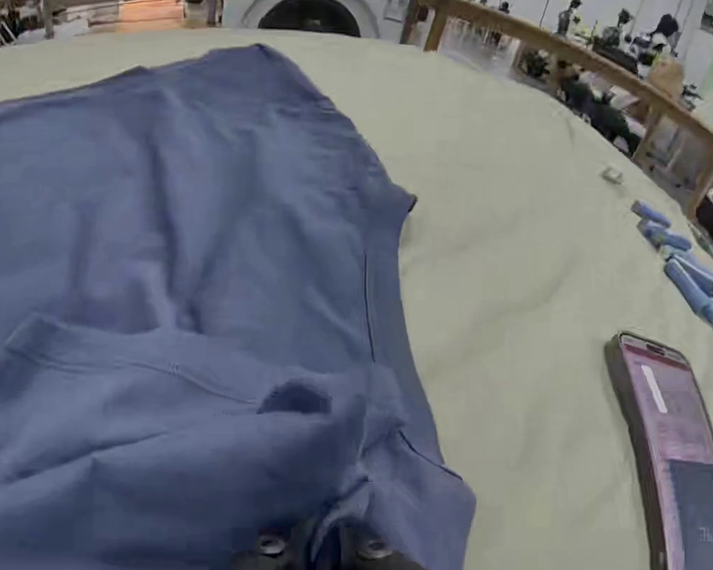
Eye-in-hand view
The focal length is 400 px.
The depth of point (138, 319) is 16.3 centimetres.
The depth of point (465, 158) is 37.7 centimetres.
The depth of point (630, 148) is 330.1 centimetres.
